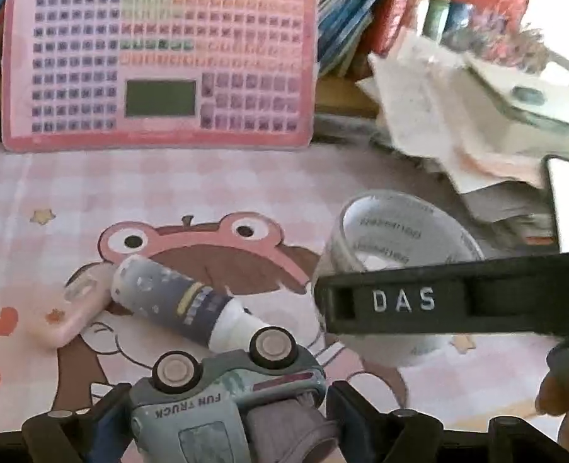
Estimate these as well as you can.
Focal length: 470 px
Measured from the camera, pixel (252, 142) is 47cm away.
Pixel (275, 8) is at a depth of 45cm.
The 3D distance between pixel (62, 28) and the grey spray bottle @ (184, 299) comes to 31cm.
